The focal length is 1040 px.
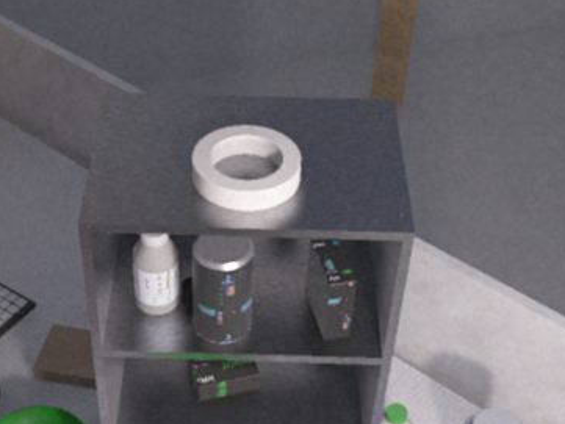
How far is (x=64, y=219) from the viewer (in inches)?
74.17

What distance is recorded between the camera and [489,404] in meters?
1.604

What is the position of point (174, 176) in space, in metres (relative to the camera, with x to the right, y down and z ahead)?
(-0.113, -0.038, 1.084)

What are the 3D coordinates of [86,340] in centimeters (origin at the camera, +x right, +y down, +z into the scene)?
(-31.1, 20.4, 162.8)

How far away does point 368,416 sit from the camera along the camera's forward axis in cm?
125.7

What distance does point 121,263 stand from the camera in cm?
124.9

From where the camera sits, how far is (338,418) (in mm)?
1320

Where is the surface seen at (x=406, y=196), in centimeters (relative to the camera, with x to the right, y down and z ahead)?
(12.6, -1.6, 107.5)

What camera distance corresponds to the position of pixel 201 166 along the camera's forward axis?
105.9cm

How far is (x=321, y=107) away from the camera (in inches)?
46.87

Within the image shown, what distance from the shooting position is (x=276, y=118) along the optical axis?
1.171 metres

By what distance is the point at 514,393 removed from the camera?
1.556 metres
